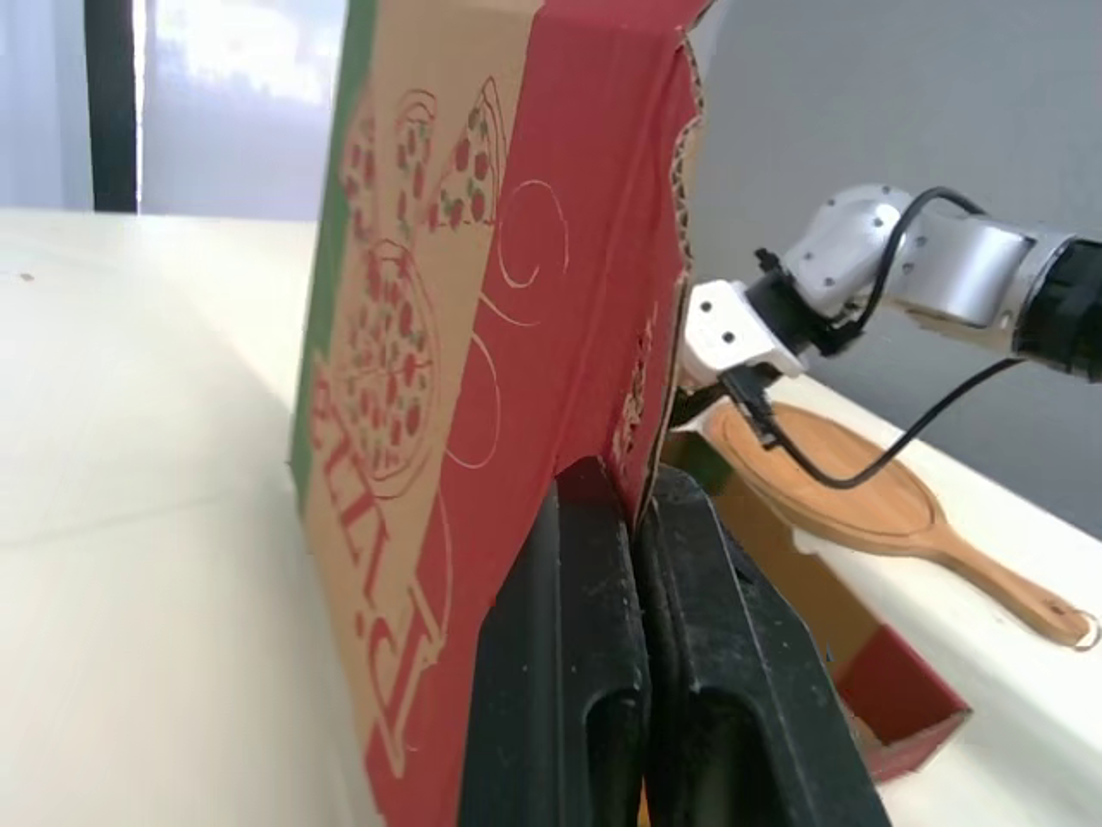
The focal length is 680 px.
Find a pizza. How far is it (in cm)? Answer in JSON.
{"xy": [384, 391], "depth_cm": 20.0}
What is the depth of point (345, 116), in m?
0.231
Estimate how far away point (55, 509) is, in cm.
29.8
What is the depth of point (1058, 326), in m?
0.289
